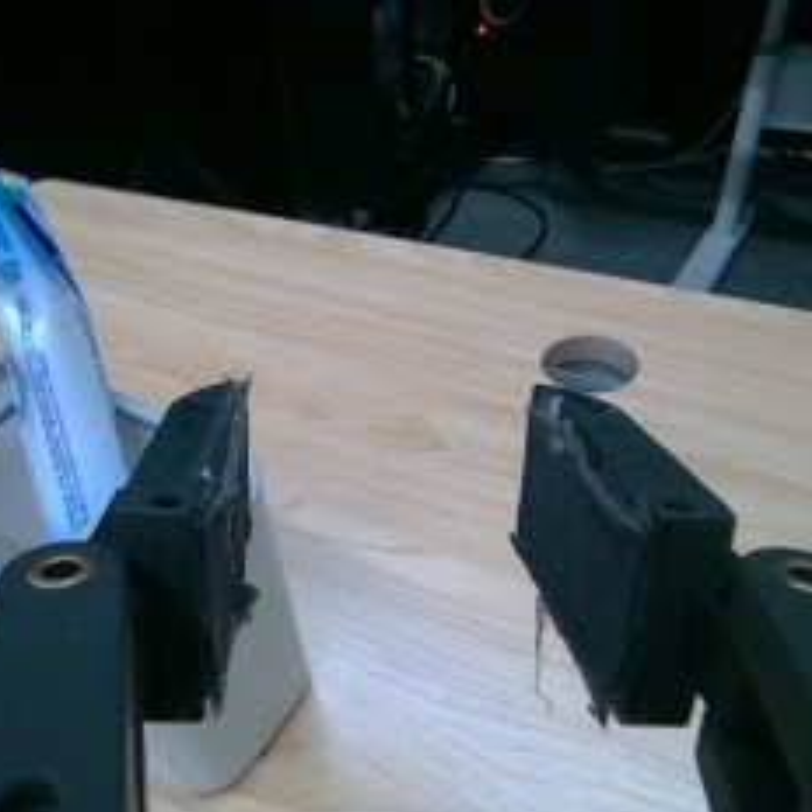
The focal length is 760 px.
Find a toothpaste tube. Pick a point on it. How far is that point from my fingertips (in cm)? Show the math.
Where the fingertips would meet: at (384, 464), depth ≈ 11.2 cm
Toothpaste tube: at (33, 299), depth ≈ 23.0 cm
Forward = object depth - fingertip depth = 23.0 - 11.2 = 11.8 cm
Right of the fingertips ≈ -9.7 cm
Down from the fingertips ≈ -4.3 cm
Straight-line distance = √(forward² + right² + down²) = √(11.8² + (-9.7)² + (-4.3)²) = 15.9 cm
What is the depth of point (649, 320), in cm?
42.4
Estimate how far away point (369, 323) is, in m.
0.459
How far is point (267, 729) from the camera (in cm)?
27.3
